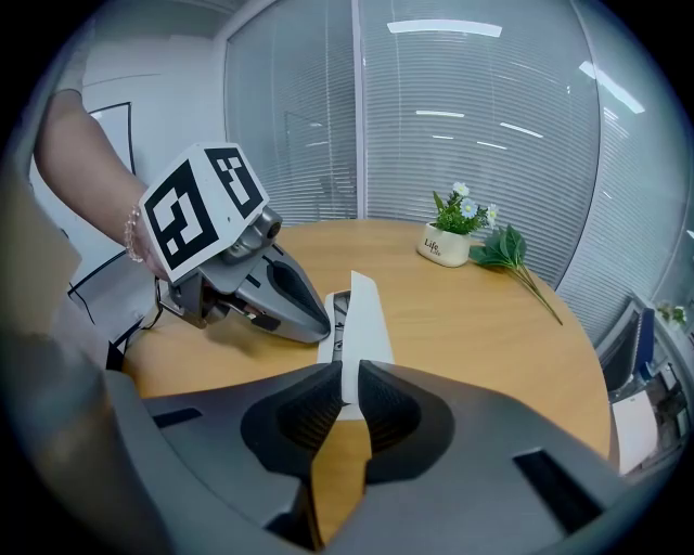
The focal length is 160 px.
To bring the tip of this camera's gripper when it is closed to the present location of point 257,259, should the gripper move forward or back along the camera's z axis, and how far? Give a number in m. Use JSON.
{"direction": "forward", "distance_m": 0.031}

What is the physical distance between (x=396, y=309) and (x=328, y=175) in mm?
828

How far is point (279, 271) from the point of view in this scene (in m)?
0.167

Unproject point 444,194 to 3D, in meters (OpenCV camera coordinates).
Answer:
(0.411, -0.369, 0.604)

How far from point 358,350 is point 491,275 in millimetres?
385

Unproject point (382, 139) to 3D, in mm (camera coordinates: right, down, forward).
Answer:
(149, -629, 593)

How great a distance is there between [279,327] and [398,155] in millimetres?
803

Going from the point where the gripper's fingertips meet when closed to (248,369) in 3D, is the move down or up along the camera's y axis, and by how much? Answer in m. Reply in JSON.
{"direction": "down", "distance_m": 0.051}

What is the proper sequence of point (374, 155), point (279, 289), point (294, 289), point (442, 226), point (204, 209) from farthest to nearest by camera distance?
point (374, 155), point (442, 226), point (294, 289), point (279, 289), point (204, 209)

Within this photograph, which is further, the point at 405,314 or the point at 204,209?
the point at 405,314

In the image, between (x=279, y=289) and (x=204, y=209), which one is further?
(x=279, y=289)

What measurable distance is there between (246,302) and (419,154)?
0.806 m

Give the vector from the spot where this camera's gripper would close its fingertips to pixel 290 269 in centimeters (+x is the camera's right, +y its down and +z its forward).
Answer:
(-5.8, -6.5, 6.8)

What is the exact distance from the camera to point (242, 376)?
0.151m

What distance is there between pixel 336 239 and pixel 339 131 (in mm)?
601

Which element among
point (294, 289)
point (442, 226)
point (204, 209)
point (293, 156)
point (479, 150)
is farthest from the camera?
point (293, 156)

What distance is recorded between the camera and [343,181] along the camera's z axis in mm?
768

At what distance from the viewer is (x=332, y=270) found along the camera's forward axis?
349mm

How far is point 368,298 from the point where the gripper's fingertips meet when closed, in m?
0.094

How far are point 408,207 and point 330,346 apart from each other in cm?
73.0

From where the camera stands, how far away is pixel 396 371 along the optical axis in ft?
0.288

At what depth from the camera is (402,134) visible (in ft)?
1.802

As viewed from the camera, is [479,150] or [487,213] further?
[479,150]

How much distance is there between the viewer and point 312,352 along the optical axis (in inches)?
7.13

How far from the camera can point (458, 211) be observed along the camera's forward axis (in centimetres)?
28.2

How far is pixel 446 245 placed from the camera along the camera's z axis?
337 mm

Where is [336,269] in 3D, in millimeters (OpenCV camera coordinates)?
(-26, -23, 354)
